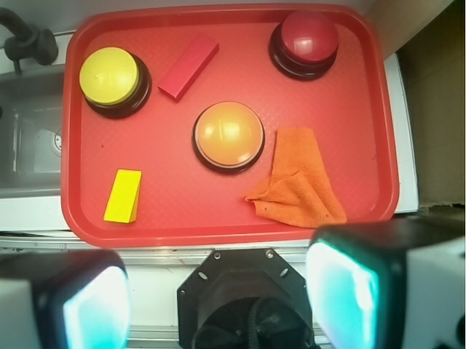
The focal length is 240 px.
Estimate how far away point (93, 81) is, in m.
0.27
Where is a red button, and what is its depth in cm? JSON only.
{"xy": [307, 38], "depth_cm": 27.8}
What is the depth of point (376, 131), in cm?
30.4
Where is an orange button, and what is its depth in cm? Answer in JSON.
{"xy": [228, 133], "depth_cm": 27.6}
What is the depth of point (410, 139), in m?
0.32
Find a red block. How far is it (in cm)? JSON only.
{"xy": [188, 67], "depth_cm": 29.2}
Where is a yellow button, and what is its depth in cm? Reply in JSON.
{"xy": [111, 75], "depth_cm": 27.1}
